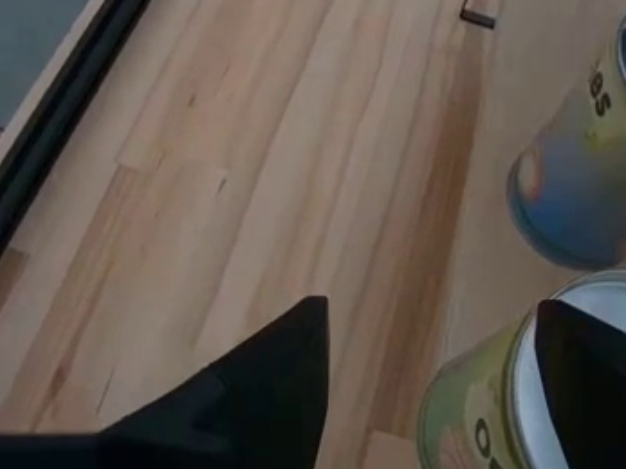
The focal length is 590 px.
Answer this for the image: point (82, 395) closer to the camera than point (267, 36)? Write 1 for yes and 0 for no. 1
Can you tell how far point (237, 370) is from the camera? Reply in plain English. In this image, the depth of point (237, 370) is roughly 76 mm.
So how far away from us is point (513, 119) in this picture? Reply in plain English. Point (513, 119) is at a depth of 280 mm.
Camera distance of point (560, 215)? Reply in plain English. The scene depth at point (560, 215) is 240 mm.
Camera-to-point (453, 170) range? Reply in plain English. From the lens, point (453, 170) is about 432 mm away.
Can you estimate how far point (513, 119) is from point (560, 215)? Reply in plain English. A string stretched from point (560, 215) to point (513, 119) would measure 64 mm.
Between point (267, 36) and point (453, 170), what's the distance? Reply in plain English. Straight-line distance, point (267, 36) to point (453, 170): 182 mm.
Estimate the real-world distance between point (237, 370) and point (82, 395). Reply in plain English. A string stretched from point (237, 370) to point (82, 395) would measure 314 mm.
